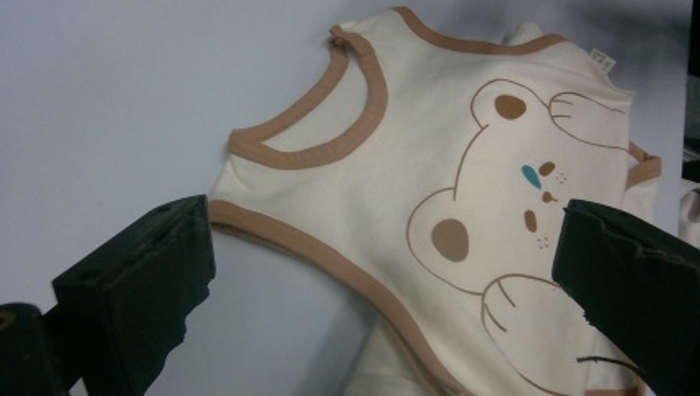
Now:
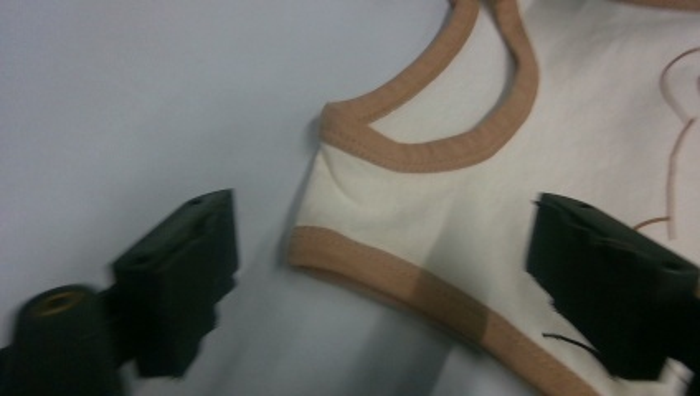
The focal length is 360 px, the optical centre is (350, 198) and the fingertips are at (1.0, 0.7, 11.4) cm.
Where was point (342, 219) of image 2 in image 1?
[238, 197]
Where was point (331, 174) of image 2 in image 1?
[234, 171]
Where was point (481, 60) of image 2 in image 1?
[348, 95]
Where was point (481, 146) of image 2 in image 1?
[336, 151]
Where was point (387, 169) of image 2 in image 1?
[271, 168]
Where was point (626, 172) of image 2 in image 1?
[433, 161]
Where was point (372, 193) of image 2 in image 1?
[260, 182]
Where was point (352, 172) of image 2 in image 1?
[248, 170]
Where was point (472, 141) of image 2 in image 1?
[330, 148]
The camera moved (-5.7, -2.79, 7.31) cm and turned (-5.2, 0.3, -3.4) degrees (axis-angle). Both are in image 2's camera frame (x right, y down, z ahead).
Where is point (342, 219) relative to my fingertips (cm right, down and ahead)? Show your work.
Same point in image 1: (238, 197)
Lens distortion: small
With the camera's turn undone = (238, 197) rotated by (5.2, -0.3, 3.4) degrees = (237, 157)
Shift in x = 237 - 342 = -105 px
Pixels from centre = 237 - 350 = -113 px
Depth = (focal length * move right - pixels from centre * move ahead) / shift = (360 * (-5.7) - (-113) * 7.31) / (-105) = (-2052 - (-826.03)) / (-105) = -1225.97 / (-105) = 11.7 cm
Right of the camera = (x - centre x) * depth / focal length = (342 - 350) * 11.7 / 360 = -0.3 cm
Down from the camera = (y - centre y) * depth / focal length = (219 - 198) * 11.7 / 360 = 0.7 cm
From the fingertips = (right, down, depth) - fingertips = (-0.3, 0.7, 11.7) - (1.0, 0.7, 11.4) = (-1.3, 0.0, 0.3) cm
If I closed now, would that point be between the fingertips? yes
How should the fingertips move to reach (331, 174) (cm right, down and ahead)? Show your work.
Same point in image 1: (234, 171)
Lens distortion: small
With the camera's turn undone = (234, 171) rotated by (5.2, -0.3, 3.4) degrees = (233, 131)
Shift in x = 233 - 331 = -98 px
Pixels from centre = 233 - 350 = -117 px
Depth = (focal length * move right - pixels from centre * move ahead) / shift = (360 * (-5.7) - (-117) * 7.31) / (-98) = (-2052 - (-855.27)) / (-98) = -1196.73 / (-98) = 12.2 cm
Right of the camera = (x - centre x) * depth / focal length = (331 - 350) * 12.2 / 360 = -0.6 cm
Down from the camera = (y - centre y) * depth / focal length = (174 - 198) * 12.2 / 360 = -0.8 cm
From the fingertips = (right, down, depth) - fingertips = (-0.6, -0.8, 12.2) - (1.0, 0.7, 11.4) = (-1.6, -1.5, 0.8) cm
If I closed now, would that point be between the fingertips? maybe
